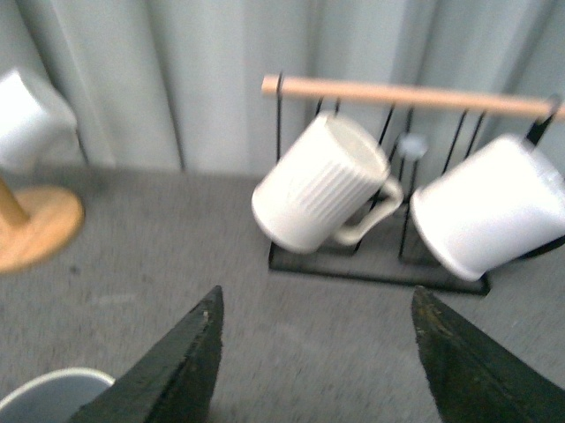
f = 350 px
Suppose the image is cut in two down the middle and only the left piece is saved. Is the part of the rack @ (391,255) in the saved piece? no
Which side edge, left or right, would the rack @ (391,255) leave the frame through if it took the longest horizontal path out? left
